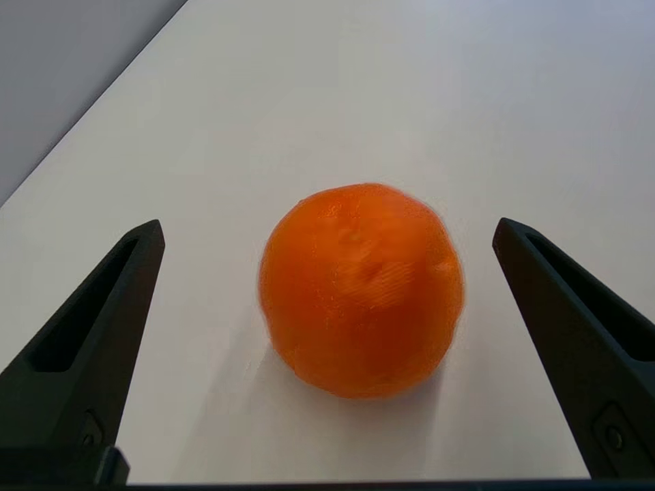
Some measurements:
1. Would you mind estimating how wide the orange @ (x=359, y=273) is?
6.7 centimeters
